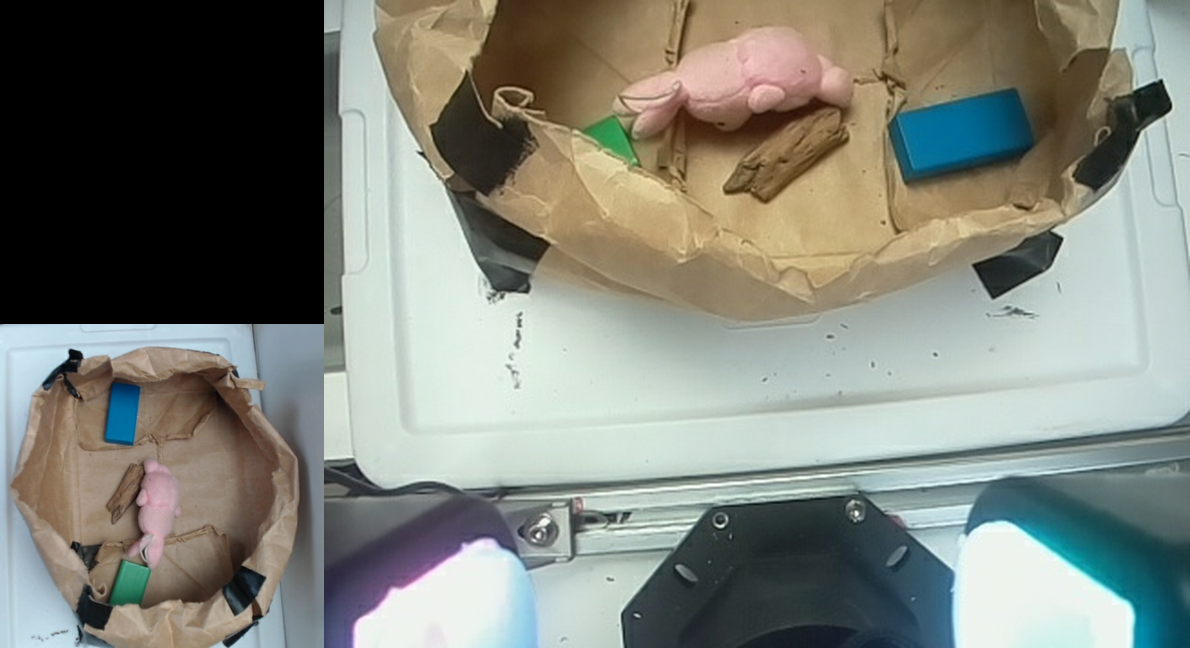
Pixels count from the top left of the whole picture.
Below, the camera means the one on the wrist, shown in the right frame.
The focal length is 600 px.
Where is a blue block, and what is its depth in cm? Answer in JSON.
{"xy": [962, 130], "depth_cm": 27.0}
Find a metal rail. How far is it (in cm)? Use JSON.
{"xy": [895, 480], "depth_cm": 27.0}
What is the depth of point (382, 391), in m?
0.282
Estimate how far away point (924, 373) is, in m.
0.281
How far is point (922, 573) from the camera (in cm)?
25.9
